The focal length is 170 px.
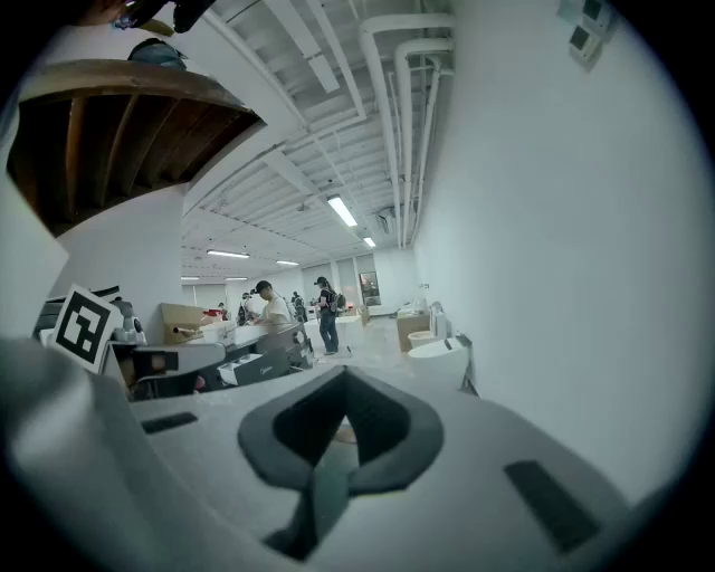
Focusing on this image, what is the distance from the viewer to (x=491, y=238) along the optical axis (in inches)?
37.26

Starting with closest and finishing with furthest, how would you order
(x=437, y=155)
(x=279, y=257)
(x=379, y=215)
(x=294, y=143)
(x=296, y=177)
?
1. (x=294, y=143)
2. (x=437, y=155)
3. (x=296, y=177)
4. (x=379, y=215)
5. (x=279, y=257)

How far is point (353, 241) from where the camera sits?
16.170 feet

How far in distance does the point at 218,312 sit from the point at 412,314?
2.870 meters

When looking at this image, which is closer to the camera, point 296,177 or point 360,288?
point 296,177

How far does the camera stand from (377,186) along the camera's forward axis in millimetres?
2516

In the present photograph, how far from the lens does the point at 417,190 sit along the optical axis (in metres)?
2.310

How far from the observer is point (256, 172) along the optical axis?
1726mm

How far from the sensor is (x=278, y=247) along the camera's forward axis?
4.621 meters

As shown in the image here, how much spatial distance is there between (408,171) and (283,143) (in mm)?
1385

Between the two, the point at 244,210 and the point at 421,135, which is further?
the point at 244,210

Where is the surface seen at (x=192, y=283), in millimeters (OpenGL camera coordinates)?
(-4598, 78, -3991)

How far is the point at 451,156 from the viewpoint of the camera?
3.768 ft

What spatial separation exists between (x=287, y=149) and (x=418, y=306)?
3.118 metres

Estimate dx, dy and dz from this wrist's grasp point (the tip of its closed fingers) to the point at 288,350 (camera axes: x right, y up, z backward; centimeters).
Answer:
(-27.7, -25.8, -65.9)

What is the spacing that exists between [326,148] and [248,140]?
857mm

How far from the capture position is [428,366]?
1.581 m

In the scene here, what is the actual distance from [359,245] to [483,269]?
406.1cm

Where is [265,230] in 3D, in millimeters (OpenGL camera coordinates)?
(-1800, 1207, -3401)

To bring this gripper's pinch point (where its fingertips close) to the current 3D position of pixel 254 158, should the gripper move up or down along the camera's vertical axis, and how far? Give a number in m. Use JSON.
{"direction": "up", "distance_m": 1.275}

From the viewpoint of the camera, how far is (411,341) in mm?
2443

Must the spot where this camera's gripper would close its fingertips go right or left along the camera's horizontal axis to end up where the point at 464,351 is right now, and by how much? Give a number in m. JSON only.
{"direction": "right", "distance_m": 1.206}

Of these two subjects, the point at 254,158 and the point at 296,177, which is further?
the point at 296,177

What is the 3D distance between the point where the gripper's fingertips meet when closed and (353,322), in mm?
3652

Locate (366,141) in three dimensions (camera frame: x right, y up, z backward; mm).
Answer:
(216, 1618, -1550)

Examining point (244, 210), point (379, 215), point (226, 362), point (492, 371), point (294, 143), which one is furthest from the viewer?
point (379, 215)

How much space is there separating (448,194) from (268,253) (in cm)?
477.5
